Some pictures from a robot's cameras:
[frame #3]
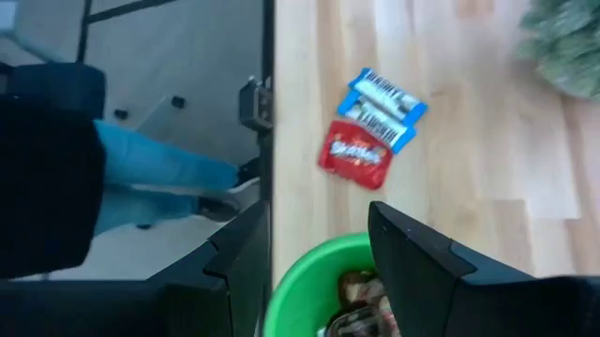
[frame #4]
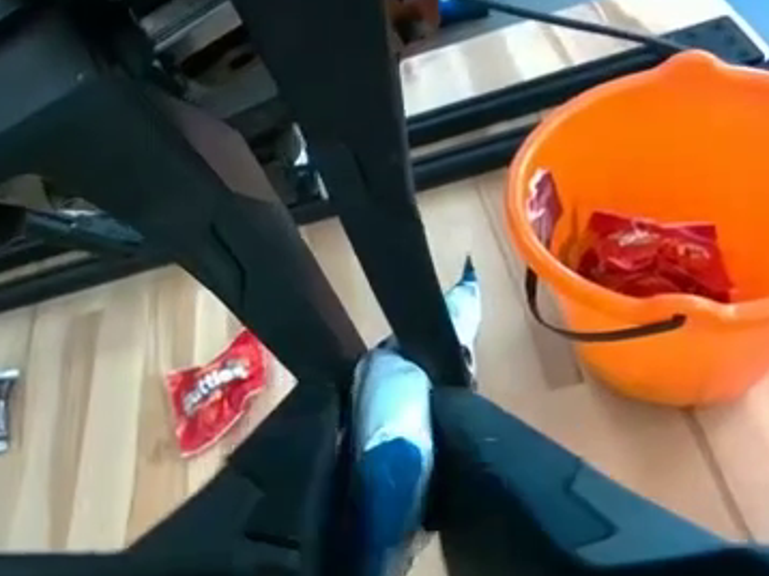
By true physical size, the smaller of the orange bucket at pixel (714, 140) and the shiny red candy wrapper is the shiny red candy wrapper.
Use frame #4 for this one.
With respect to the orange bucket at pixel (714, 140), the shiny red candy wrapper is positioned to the left in the frame.
